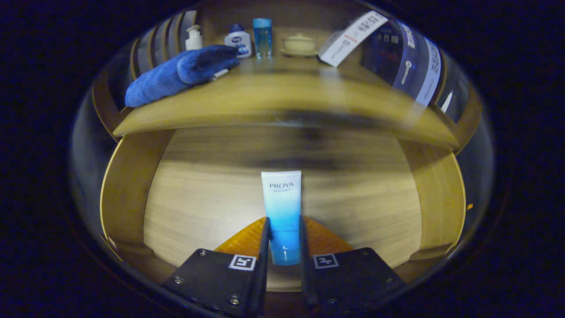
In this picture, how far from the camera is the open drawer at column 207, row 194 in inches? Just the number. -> 7.0
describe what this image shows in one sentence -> A wide-angle gripper view shows a white-and-blue tube between the jaws over a wooden drawer, with a rolled blue cloth, bottles and other items on the surface above.
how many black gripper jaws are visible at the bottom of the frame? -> There are two black gripper jaws.
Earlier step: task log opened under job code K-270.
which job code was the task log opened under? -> The task log was opened under job code K-270.
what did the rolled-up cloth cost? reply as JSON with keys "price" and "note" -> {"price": null, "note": "can't tell the price from the photo"}
